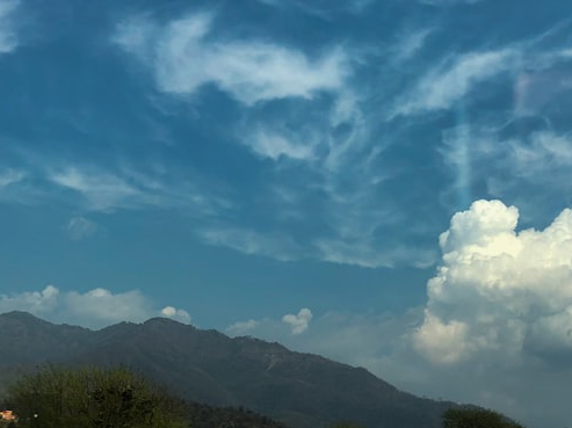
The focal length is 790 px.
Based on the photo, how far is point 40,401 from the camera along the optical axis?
48.8m

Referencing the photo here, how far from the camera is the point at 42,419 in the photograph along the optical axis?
48.1 meters

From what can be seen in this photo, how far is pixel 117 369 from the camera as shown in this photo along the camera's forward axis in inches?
2006

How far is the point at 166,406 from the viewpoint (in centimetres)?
5337
